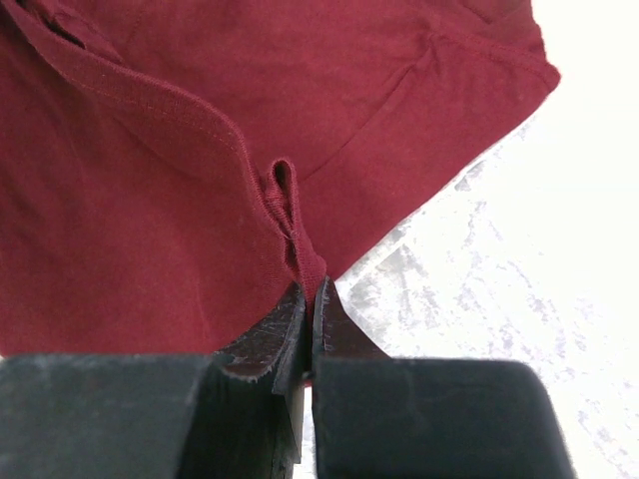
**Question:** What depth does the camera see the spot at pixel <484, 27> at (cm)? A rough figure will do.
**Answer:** 24 centimeters

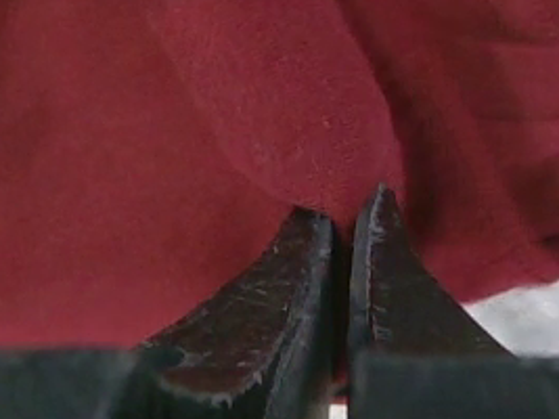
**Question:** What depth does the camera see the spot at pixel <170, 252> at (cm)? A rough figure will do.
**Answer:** 20 centimeters

